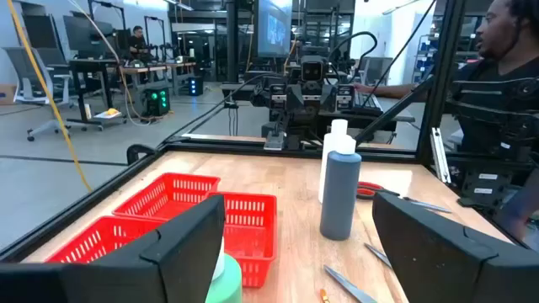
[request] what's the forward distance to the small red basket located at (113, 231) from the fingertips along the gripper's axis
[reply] 0.210 metres.
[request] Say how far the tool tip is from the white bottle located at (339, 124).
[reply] 0.352 metres.
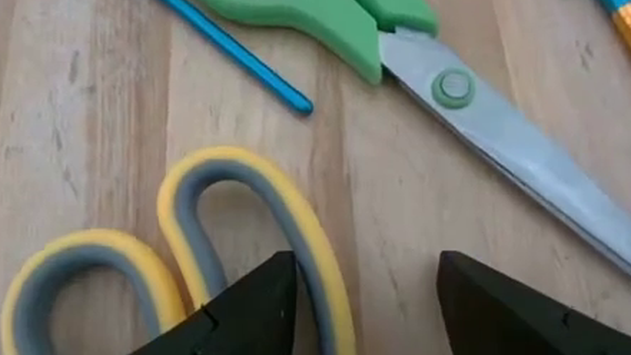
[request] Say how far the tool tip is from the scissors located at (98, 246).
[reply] 0.060 metres.
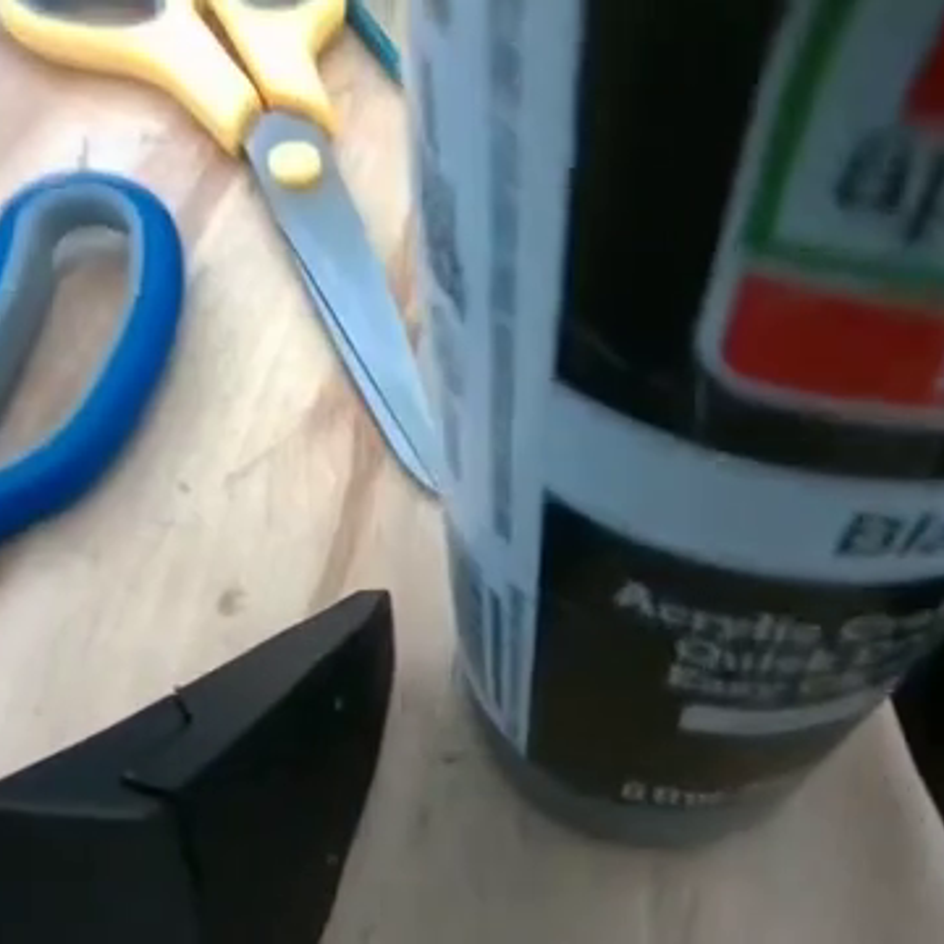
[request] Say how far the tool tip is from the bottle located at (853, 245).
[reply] 0.077 metres.
